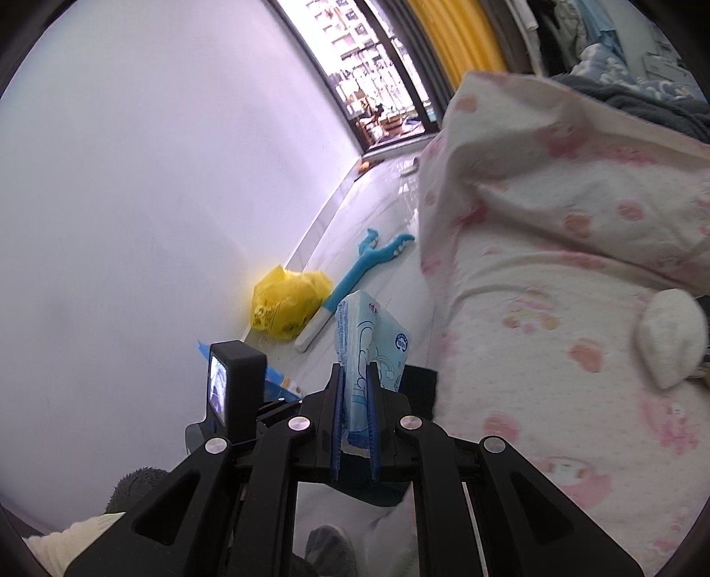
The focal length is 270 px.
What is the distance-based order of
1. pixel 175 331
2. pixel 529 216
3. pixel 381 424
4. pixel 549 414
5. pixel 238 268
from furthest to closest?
pixel 238 268 → pixel 175 331 → pixel 529 216 → pixel 549 414 → pixel 381 424

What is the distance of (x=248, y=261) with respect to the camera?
1.09 meters

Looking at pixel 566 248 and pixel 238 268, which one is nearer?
pixel 566 248

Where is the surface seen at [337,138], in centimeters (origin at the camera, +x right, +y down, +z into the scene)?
(-13.4, -122.0, 181.0)

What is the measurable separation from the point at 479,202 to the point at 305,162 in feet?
4.72

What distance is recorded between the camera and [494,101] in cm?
21.5

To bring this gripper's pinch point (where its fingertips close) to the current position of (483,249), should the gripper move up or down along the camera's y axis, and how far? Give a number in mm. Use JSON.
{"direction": "up", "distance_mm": 94}

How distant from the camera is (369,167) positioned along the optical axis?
6.612 feet

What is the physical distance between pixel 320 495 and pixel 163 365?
64.7 centimetres

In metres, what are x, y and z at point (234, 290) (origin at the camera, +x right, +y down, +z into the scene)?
(-0.483, -0.035, 1.020)

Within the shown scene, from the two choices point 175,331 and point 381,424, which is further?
point 175,331

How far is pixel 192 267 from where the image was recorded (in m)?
0.86

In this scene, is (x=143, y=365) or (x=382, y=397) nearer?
(x=382, y=397)

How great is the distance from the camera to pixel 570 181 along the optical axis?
19.3 cm

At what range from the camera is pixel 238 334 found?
1026 mm

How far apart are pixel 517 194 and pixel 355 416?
277 millimetres

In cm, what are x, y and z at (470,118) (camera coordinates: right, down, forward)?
(12.9, -20.0, 23.4)

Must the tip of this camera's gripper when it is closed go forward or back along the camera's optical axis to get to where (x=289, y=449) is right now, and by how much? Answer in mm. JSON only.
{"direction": "back", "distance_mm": 66}

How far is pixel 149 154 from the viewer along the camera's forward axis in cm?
67.5

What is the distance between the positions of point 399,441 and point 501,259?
0.24 m

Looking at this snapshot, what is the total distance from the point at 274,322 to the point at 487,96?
92.6 cm

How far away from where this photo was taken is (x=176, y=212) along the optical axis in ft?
2.63

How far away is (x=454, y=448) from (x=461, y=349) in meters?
0.18

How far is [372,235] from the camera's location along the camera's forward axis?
4.008 ft

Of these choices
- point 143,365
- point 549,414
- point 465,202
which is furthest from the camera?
point 143,365

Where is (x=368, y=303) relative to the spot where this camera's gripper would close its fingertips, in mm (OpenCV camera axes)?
(6, -35, 4)

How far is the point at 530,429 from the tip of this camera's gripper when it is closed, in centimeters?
12.7
